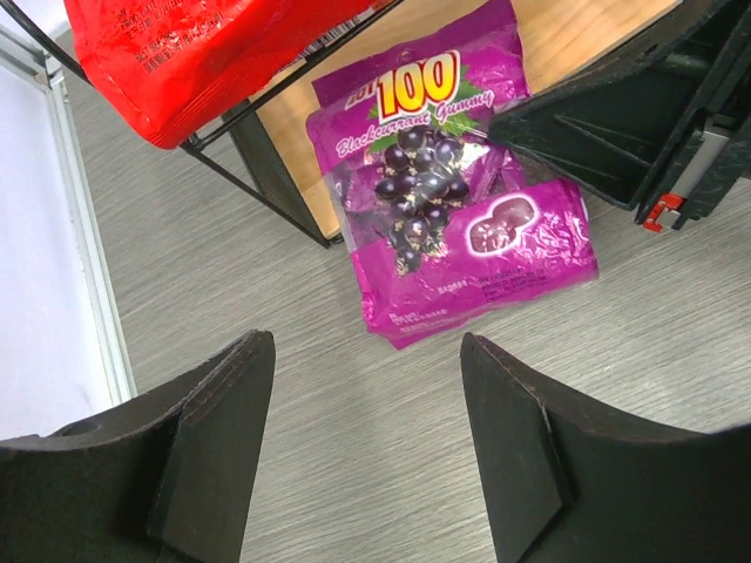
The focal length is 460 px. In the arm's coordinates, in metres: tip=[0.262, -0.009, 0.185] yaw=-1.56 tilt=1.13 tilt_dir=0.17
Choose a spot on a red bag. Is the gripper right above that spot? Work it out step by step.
Red bag: at (173, 63)
Spot straight below the gripper: (449, 366)
Offset right in the image ≈ -0.053 m
Offset up in the image ≈ 0.088 m
Image right, in the arm's axes = (cos(yaw), sin(yaw)) = (cos(-1.56), sin(-1.56)) = (0.011, -1.000)
Image up, in the arm's axes = (-sin(yaw), cos(yaw)) = (1.000, 0.011)
Move = offset right * image right + offset up * image up = -0.053 * (0.011, -1.000) + 0.088 * (1.000, 0.011) = (0.087, 0.054) m
Target = tip + move = (0.262, -0.009) + (0.087, 0.054) = (0.349, 0.045) m
Length of the move = sqrt(0.087^2 + 0.054^2) = 0.102 m
Lined up (within 0.02 m)? 0.102 >= 0.02, so no
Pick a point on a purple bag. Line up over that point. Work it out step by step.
Purple bag: at (452, 241)
Spot straight below the gripper: (449, 366)
Offset right in the image ≈ 0.017 m
Offset up in the image ≈ 0.061 m
Image right, in the arm's axes = (cos(yaw), sin(yaw)) = (cos(-1.56), sin(-1.56)) = (0.011, -1.000)
Image up, in the arm's axes = (-sin(yaw), cos(yaw)) = (1.000, 0.011)
Move = offset right * image right + offset up * image up = 0.017 * (0.011, -1.000) + 0.061 * (1.000, 0.011) = (0.061, -0.016) m
Target = tip + move = (0.262, -0.009) + (0.061, -0.016) = (0.323, -0.025) m
Length of the move = sqrt(0.061^2 + (-0.016)^2) = 0.063 m
Already lined up (within 0.02 m)? 0.063 >= 0.02, so no
